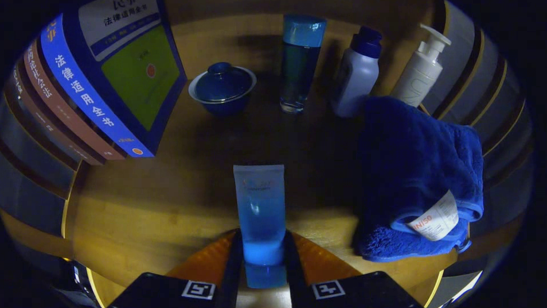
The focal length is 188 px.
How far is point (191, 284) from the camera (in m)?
0.063
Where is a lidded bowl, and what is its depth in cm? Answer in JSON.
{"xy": [222, 88], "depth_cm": 17.4}
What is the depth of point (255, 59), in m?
0.231
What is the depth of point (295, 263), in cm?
9.6
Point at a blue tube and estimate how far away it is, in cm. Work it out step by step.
Pixel: (260, 212)
Opposite edges: (240, 227), (286, 226)
Span in the image = sqrt((286 - 240)^2 + (227 - 226)^2) = 46 px
Actual span: about 3.2 cm
Depth = focal length * actual span / span in the image = 188 * 3.2 / 46 = 13.1 cm
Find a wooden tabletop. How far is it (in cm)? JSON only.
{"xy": [152, 207], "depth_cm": 16.3}
